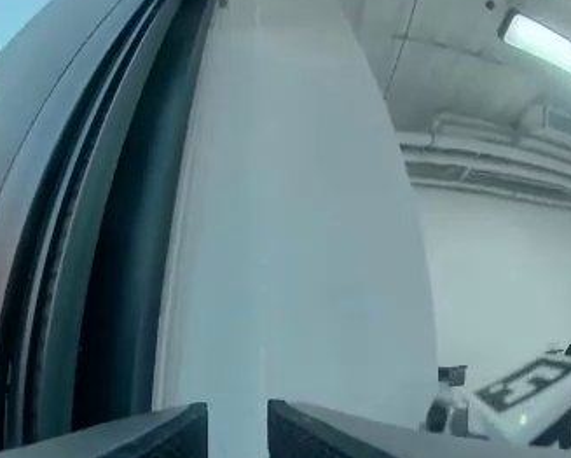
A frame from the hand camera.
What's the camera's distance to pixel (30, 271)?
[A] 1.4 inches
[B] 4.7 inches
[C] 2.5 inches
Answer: [B] 4.7 inches
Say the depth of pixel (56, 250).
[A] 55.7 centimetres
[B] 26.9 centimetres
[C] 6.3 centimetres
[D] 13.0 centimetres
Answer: [D] 13.0 centimetres
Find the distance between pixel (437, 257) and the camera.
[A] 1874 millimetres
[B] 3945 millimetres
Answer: [A] 1874 millimetres
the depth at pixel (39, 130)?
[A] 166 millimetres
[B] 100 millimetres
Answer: [A] 166 millimetres
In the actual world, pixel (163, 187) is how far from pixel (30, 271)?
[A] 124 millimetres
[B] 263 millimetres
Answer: [A] 124 millimetres
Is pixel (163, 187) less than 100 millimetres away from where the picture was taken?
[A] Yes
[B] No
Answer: [B] No
